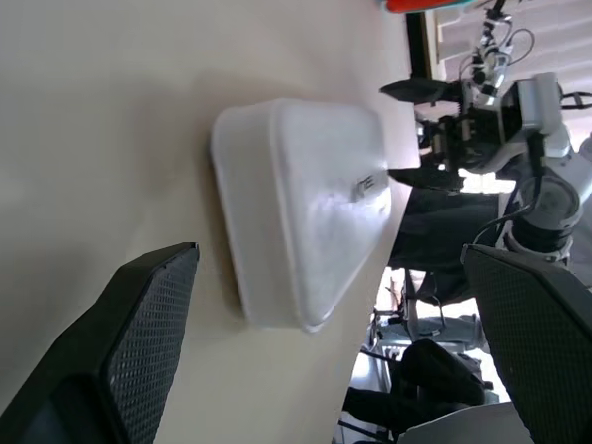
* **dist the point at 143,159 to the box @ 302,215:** 2 inches.
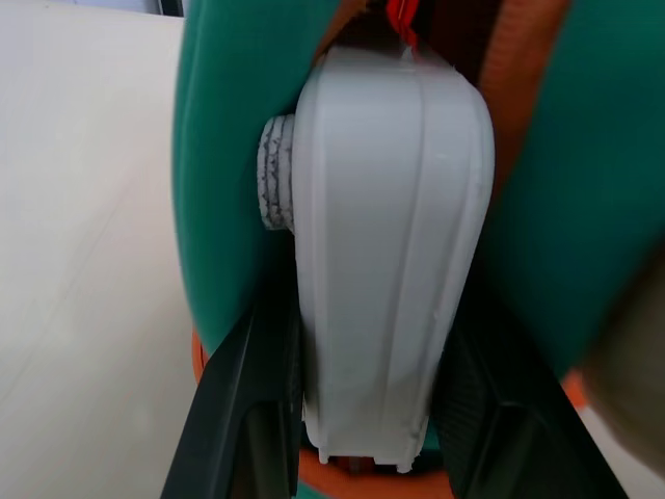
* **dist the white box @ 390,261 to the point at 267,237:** 1 inch.
